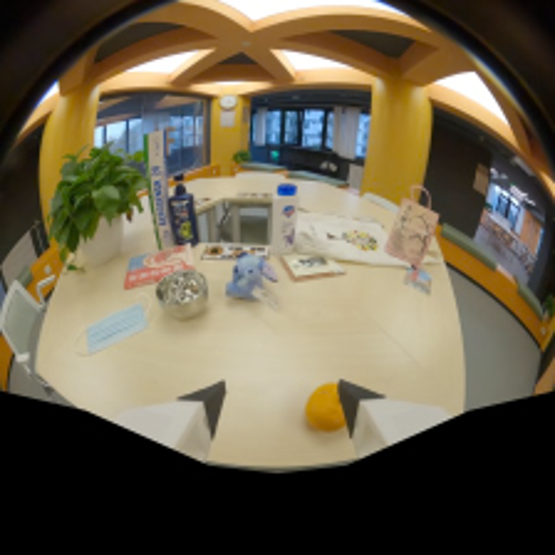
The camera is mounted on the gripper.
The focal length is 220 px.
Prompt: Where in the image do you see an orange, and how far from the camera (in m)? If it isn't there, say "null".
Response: (325, 407), 0.243 m

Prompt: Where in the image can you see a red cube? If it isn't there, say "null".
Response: null

